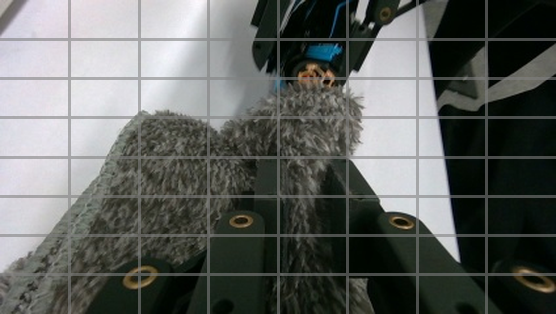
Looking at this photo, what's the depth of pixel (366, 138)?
193 millimetres
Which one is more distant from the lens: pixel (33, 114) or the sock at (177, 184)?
pixel (33, 114)
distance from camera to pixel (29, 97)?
153 millimetres
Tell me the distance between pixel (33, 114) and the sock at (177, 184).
113 millimetres
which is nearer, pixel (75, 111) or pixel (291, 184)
pixel (291, 184)
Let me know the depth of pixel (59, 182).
139 millimetres
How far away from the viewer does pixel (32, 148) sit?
142 millimetres
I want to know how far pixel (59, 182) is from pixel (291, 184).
122 millimetres
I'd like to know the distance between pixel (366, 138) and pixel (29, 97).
200 millimetres
